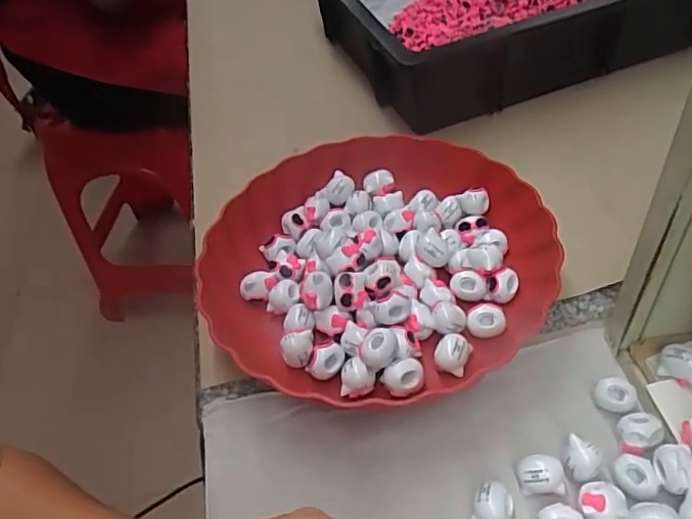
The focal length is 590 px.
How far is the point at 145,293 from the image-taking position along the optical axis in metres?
1.306

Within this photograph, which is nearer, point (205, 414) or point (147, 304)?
point (205, 414)

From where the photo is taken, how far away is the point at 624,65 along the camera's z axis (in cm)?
59.5

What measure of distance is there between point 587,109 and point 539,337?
0.301 metres

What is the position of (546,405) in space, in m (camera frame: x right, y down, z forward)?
(0.127, 0.092, 0.364)

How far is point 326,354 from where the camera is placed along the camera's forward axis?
0.384 m

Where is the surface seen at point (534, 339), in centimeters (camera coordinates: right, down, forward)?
(13.0, 5.6, 39.8)

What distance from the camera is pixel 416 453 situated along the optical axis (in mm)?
352

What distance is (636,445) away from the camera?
33.0cm

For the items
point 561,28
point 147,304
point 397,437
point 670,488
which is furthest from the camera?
point 147,304

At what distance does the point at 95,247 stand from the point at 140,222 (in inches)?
16.26

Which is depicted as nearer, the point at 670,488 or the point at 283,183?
the point at 670,488

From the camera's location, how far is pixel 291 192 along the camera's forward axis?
48.0 centimetres

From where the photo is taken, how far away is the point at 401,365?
36.8 centimetres

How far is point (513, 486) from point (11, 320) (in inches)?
70.94

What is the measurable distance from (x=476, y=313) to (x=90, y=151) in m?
0.933

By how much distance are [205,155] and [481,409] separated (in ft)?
2.842

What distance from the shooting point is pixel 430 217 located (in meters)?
0.452

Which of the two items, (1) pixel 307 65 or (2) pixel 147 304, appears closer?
(1) pixel 307 65

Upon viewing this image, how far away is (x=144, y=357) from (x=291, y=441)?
60.51 inches

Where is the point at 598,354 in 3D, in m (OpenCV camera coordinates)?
(0.168, 0.063, 0.379)

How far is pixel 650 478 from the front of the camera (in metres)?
0.312

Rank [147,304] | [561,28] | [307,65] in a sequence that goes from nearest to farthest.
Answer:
[561,28] < [307,65] < [147,304]
